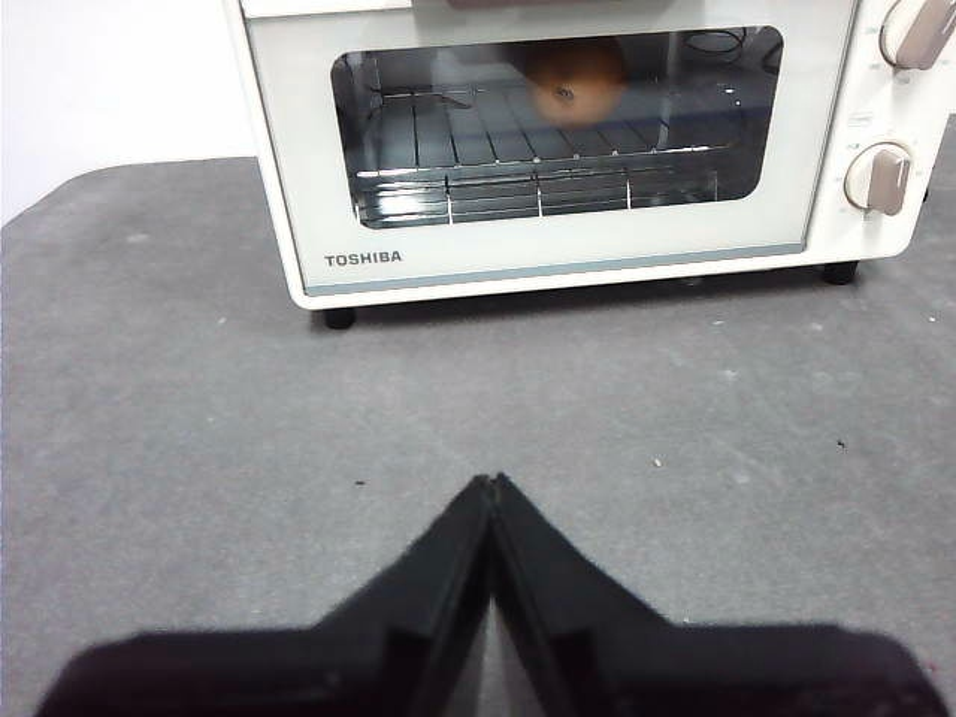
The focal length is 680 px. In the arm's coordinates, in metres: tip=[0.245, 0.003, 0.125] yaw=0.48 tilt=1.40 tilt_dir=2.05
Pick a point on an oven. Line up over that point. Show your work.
Oven: pixel (613, 182)
Going straight down, the gripper lands: below the image
Error right in the image ~ 0.067 m
Error up in the image ~ 0.276 m
Image right, in the arm's axes = (cos(yaw), sin(yaw)) = (cos(0.48), sin(0.48)) = (0.887, 0.462)
Image up, in the arm's axes = (-sin(yaw), cos(yaw)) = (-0.462, 0.887)
Move = error right * image right + error up * image up = 0.067 * (0.887, 0.462) + 0.276 * (-0.462, 0.887) = (-0.068, 0.276) m
New position = tip + move = (0.245, 0.003) + (-0.068, 0.276) = (0.177, 0.279) m
Distance to move = sqrt((-0.068)**2 + 0.276**2) = 0.284 m
Lined up to begin with (within 0.02 m)? 0.284 >= 0.02, so no
